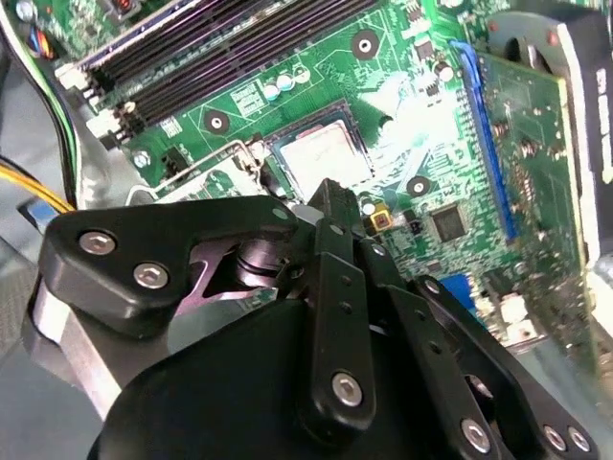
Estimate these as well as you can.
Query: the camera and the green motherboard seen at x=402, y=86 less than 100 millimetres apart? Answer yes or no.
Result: No
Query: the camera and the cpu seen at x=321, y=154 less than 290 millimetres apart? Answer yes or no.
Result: Yes
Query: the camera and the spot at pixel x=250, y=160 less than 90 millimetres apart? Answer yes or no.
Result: No
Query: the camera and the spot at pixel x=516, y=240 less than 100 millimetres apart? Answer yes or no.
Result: No
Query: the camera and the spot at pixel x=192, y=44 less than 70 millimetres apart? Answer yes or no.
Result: No
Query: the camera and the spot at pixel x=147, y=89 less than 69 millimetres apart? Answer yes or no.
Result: No
